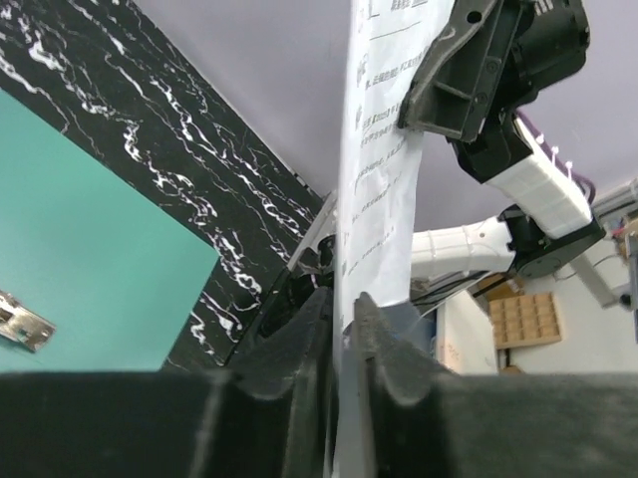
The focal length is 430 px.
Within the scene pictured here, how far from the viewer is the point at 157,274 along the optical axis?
519mm

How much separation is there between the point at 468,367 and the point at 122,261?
1.601 ft

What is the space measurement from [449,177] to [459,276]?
22.0 centimetres

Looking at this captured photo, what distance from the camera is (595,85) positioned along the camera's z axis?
0.630m

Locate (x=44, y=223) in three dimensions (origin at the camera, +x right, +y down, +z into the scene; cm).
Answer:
(-28.1, -1.6, 45.8)

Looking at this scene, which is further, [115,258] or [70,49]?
[70,49]

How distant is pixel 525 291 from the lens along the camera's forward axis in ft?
10.925

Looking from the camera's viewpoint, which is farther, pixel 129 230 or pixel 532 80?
pixel 129 230

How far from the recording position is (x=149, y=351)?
46.9 cm

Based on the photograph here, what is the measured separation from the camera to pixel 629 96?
624 millimetres

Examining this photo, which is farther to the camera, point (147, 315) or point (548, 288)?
point (548, 288)

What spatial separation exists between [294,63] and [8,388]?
79.2 cm

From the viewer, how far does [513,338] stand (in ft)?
9.832

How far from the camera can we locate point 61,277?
443mm

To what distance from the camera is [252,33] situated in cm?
75.4

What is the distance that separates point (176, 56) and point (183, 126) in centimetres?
16.0

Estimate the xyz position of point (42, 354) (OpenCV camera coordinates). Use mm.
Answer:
(-248, 104, 400)
